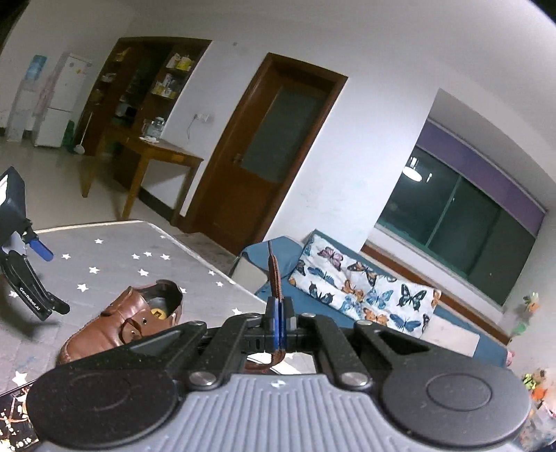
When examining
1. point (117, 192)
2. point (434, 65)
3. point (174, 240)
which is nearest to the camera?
point (174, 240)

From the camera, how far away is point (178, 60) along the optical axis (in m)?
2.517

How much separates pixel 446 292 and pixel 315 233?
1564 millimetres

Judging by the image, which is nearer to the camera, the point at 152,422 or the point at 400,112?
the point at 152,422

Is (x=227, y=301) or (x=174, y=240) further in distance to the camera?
(x=174, y=240)

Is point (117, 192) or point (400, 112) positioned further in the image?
point (117, 192)

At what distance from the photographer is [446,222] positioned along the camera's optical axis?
8.054 ft

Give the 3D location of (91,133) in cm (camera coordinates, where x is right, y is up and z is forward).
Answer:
(-305.9, 175.8, 314.1)

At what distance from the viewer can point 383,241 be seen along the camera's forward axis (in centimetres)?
253.2

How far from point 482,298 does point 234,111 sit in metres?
3.396

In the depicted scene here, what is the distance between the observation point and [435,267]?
2379 mm

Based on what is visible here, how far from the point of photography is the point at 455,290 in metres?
2.313

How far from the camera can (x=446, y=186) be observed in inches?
94.82

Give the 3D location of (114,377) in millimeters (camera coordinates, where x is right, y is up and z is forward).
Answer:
(-40, -33, 47)

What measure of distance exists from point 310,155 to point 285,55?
1.130m

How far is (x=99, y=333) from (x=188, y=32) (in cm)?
366.4

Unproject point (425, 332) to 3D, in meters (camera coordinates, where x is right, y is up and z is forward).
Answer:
(1.171, -0.735, 1.718)

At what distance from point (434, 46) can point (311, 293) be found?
2.529m

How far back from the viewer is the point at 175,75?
2.690m

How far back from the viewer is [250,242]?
265.1 cm

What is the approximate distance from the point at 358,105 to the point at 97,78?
4.228m

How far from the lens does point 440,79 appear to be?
1.662 m

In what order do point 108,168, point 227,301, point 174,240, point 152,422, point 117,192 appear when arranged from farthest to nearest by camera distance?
point 108,168, point 117,192, point 174,240, point 227,301, point 152,422
